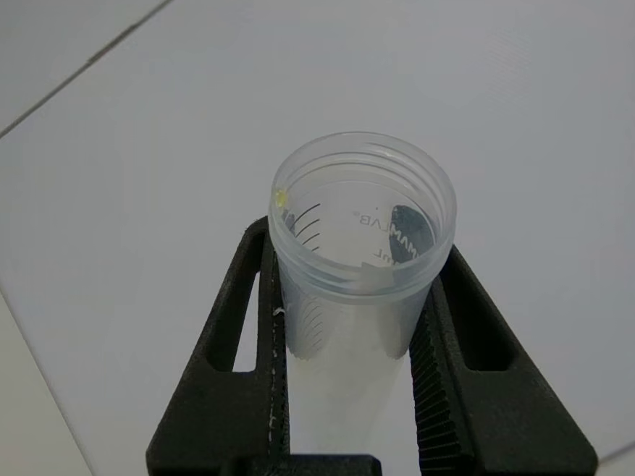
How far back from the lens is the point at column 356, row 344? Round it.

about 5 inches

Who's farther from the camera here, the point at column 33, row 24 or the point at column 548, row 236?

the point at column 33, row 24

Range to the point at column 619, row 434? Round it.

about 10 inches

Could you check if the point at column 224, row 173 is closer to the camera than 20 inches?

yes

Is the gap between the camera and the point at column 143, row 315 smaller than 20 inches?

yes

